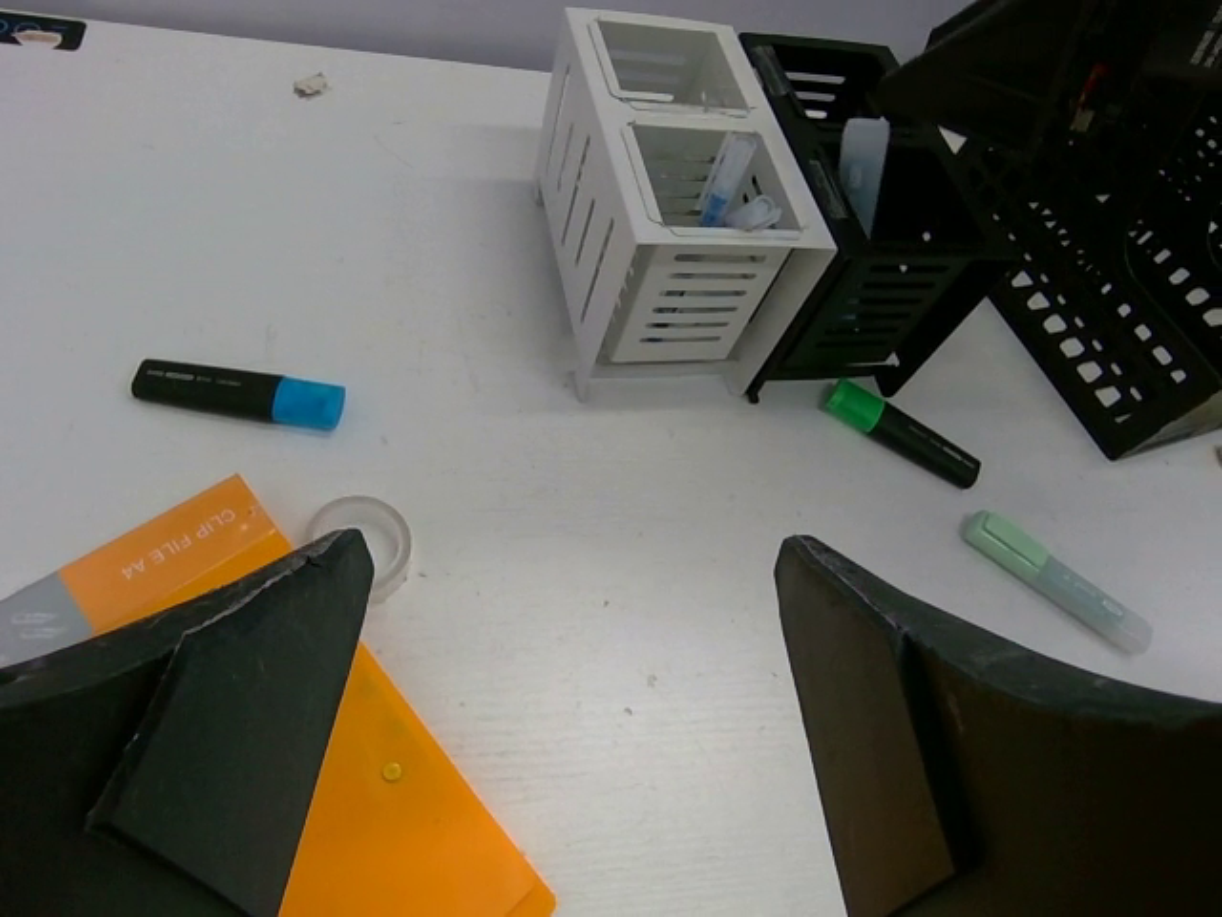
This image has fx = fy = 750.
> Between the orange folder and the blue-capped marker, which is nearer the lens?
The orange folder, it seems.
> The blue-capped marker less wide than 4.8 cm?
yes
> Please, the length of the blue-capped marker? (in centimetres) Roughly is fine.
around 11 cm
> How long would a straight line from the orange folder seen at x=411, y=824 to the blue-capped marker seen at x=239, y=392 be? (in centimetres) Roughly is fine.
Close to 23 cm.
